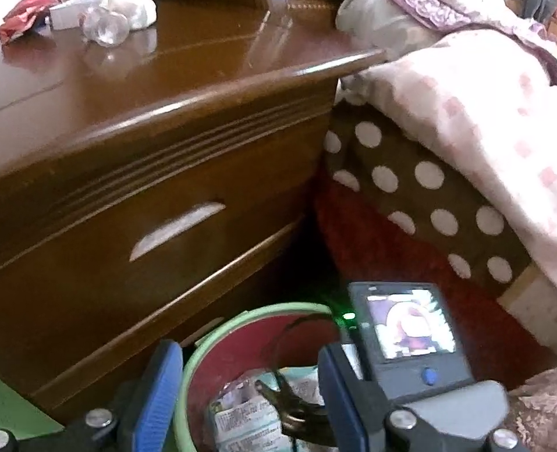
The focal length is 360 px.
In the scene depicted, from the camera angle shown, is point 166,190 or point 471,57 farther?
point 471,57

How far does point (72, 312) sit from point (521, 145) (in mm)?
420

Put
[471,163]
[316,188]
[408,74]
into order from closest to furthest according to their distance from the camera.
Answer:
[471,163] → [408,74] → [316,188]

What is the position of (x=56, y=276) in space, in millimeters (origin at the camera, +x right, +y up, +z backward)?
(-149, -31, -205)

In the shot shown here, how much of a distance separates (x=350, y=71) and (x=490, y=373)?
0.382 m

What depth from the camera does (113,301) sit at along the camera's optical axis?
270 mm

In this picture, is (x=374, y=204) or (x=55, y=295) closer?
(x=55, y=295)

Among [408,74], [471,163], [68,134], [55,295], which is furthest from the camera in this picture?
[408,74]

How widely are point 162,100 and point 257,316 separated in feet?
0.927

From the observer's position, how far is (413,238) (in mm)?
372

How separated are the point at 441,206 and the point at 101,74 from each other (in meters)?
0.321

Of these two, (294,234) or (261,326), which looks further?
(294,234)

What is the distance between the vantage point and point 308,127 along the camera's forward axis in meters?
0.341

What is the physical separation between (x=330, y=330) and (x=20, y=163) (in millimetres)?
371

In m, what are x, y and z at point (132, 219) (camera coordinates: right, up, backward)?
(-0.101, 0.006, -0.235)

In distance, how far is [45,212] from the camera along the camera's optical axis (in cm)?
17.2

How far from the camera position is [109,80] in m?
0.185

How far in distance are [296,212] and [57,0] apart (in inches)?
15.54

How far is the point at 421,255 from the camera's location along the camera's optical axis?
374 mm

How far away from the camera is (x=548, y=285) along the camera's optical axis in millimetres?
274

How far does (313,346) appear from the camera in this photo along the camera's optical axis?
43.1 cm

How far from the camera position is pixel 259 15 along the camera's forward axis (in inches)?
14.01

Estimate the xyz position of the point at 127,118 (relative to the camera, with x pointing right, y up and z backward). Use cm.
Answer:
(-7.0, 5.2, -15.3)
